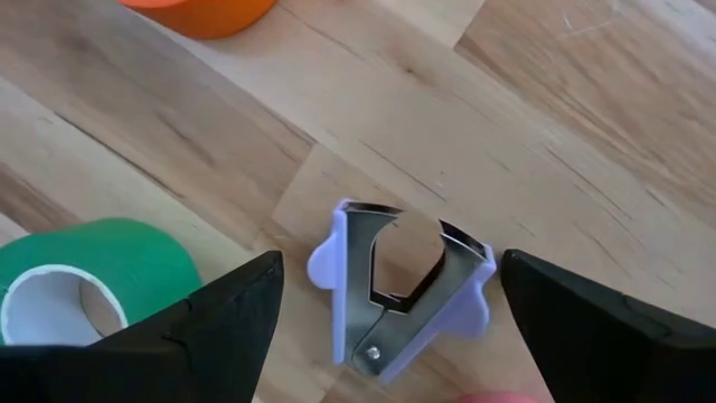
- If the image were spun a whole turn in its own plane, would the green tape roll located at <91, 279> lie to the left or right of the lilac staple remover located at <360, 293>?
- left
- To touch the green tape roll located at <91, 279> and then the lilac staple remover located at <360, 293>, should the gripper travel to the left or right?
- right
